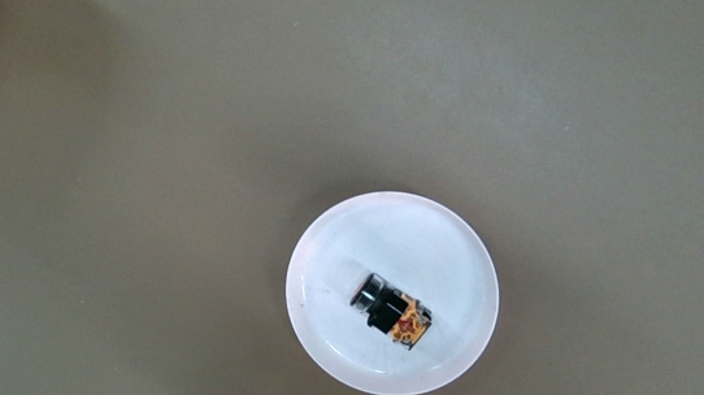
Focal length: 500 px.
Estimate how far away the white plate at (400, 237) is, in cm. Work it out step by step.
Real size ≈ 18.5 cm
Edge pixels: (286, 294), (498, 294)
Apparent size = 498 - 286 = 212 px
Depth = focal length × real size / apparent size = 500 × 18.5 / 212 = 43.6 cm
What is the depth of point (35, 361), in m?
0.536
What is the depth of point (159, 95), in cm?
46.0
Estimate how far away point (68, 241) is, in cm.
50.3
